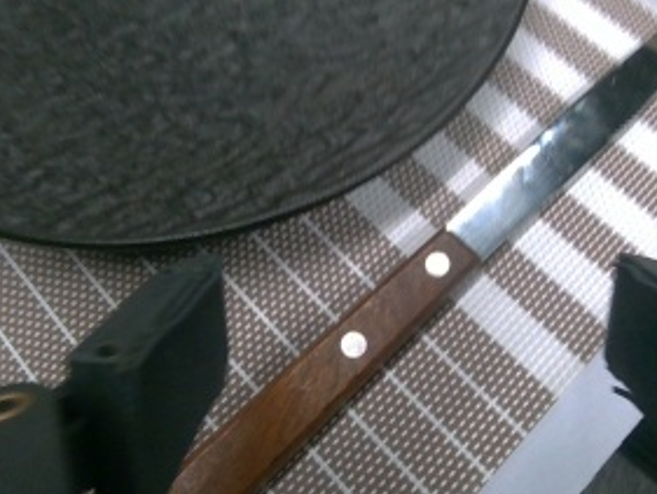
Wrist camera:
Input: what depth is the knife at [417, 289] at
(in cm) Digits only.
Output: 12.4
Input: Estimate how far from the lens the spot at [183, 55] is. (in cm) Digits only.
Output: 14.6
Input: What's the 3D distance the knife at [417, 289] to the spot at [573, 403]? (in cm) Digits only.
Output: 4.7
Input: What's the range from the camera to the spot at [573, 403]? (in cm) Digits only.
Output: 11.9
